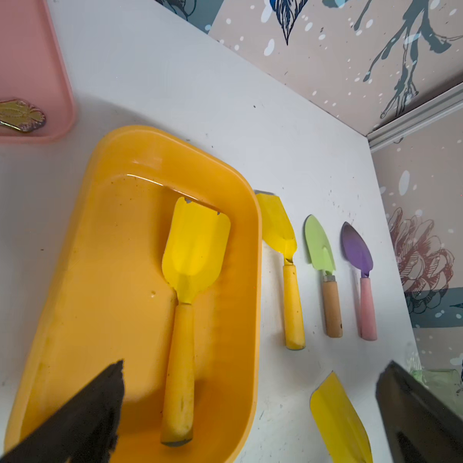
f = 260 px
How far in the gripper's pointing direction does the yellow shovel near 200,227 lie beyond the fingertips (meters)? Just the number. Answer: 0.185
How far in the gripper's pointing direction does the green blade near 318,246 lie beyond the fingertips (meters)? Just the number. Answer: 0.311
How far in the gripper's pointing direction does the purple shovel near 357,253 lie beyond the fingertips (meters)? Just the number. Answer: 0.359
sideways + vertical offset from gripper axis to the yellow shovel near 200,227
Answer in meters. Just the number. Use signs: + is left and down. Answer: (0.057, 0.038)
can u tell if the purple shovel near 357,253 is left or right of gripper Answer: right
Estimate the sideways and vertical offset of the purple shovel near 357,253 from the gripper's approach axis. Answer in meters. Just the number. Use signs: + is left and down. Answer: (-0.198, 0.179)
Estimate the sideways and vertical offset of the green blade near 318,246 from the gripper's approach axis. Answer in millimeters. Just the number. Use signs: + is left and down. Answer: (-108, 137)
